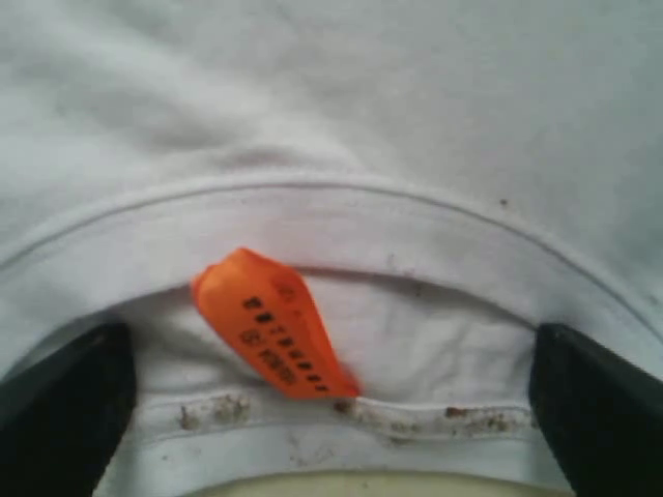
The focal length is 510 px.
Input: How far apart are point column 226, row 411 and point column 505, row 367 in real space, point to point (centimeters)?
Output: 7 cm
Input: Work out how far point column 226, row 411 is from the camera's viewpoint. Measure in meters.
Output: 0.12 m
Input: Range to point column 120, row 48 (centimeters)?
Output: 9 cm
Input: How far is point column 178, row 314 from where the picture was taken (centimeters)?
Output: 11 cm
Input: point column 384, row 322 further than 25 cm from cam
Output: nope
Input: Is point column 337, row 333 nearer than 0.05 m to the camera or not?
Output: nope
